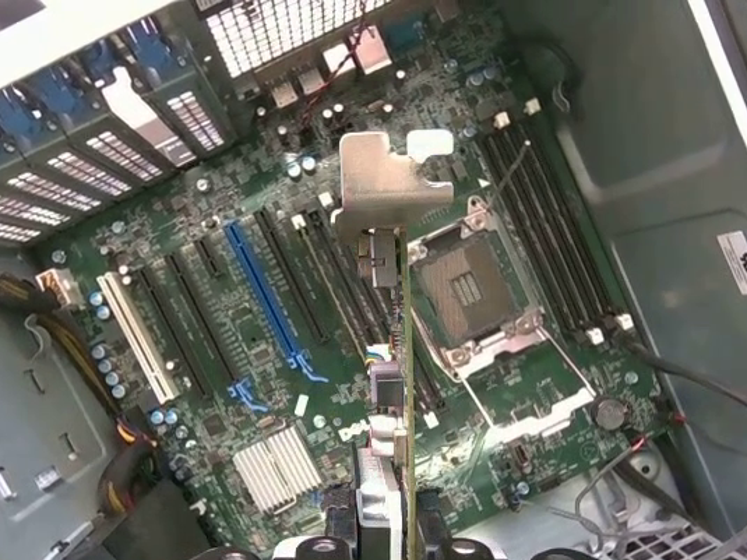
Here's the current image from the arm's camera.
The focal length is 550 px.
> Can you tell whether the small ribbed silver heat sink is broader than 2 centimetres?
Yes
> Distance between the small ribbed silver heat sink at (x=275, y=468) and the processor socket at (x=471, y=300) please
Round it.
Approximately 16 centimetres
> Estimate depth: the motherboard. Round it.
Approximately 35 centimetres
> Of the white sticker and the small ribbed silver heat sink, which one is farther from the camera?
The small ribbed silver heat sink
